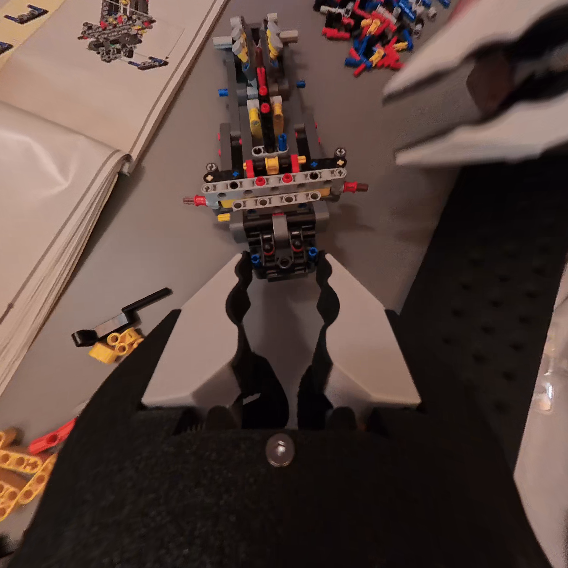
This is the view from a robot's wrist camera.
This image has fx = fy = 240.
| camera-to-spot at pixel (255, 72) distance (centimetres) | 16 |
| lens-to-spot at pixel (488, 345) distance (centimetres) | 16 |
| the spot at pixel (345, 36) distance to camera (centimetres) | 24 |
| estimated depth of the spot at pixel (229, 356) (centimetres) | 7 |
